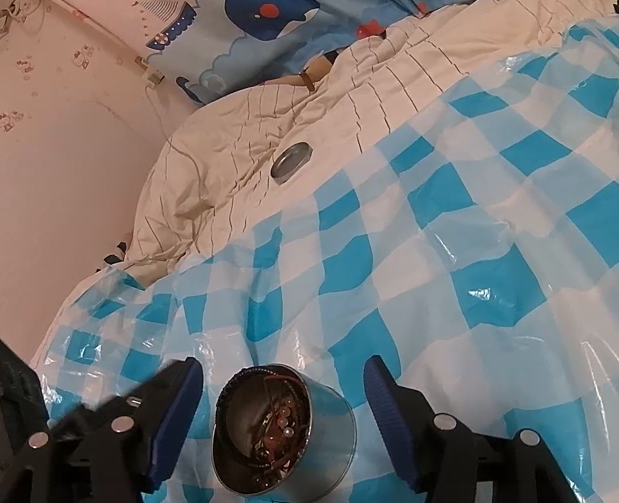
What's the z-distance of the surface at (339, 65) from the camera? about 0.719 m
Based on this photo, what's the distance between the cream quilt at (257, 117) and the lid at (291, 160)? about 0.356 m
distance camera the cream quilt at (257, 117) about 0.868 m
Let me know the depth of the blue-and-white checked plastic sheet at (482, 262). about 0.186 m
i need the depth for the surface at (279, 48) about 0.808 m
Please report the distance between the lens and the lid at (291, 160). about 0.617 m
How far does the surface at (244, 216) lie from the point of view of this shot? about 0.615 m
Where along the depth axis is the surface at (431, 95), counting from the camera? about 0.430 m
